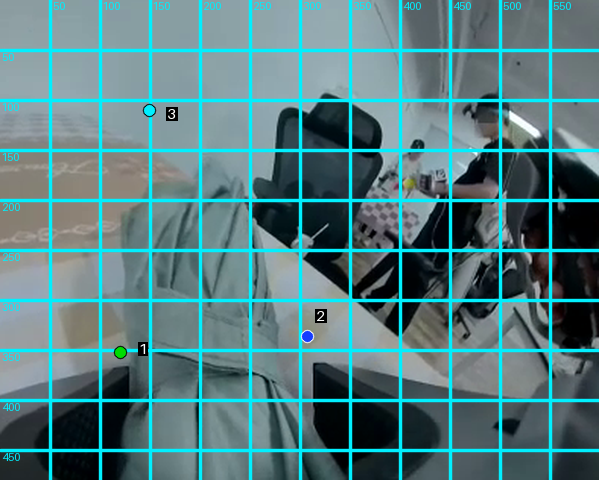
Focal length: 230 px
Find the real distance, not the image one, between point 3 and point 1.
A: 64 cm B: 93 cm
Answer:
B
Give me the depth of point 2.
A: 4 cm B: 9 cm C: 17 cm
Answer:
C
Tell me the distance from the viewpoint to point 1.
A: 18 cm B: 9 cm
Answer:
B
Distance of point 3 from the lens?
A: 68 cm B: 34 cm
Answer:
A
